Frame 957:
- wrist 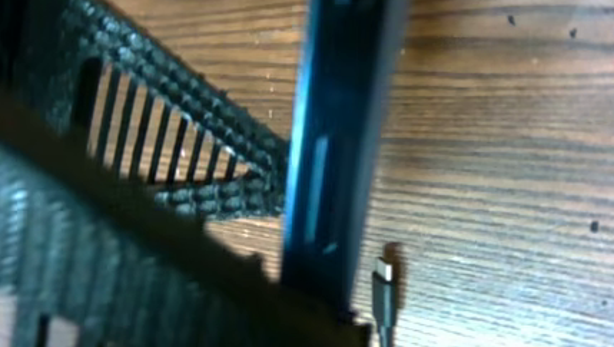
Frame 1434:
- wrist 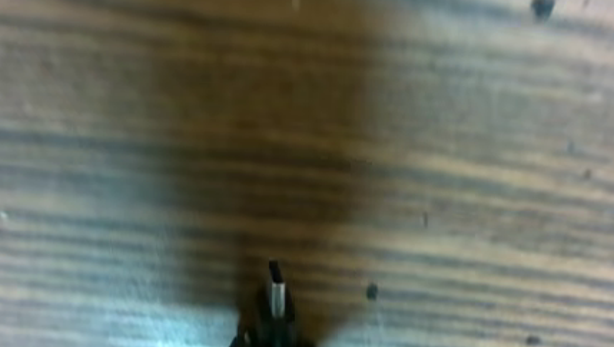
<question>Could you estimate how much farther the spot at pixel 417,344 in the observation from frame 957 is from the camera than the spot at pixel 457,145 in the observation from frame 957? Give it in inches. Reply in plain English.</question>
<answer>Looks like 1.0 inches.</answer>
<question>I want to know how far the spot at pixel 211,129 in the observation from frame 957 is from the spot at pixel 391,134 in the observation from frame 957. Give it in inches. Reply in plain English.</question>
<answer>Somewhere around 3.2 inches.</answer>
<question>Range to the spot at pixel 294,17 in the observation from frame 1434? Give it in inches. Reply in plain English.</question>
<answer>Roughly 3.0 inches.</answer>
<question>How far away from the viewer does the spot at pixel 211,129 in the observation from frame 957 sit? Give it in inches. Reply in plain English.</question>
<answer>4.4 inches.</answer>
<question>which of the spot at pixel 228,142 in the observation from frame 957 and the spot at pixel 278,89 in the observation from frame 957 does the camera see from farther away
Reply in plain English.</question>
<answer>That's the spot at pixel 278,89 in the observation from frame 957.</answer>
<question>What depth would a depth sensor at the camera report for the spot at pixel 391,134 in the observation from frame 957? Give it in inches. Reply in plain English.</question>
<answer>It's 6.8 inches away.</answer>
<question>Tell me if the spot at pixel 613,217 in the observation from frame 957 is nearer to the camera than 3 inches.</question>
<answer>no</answer>
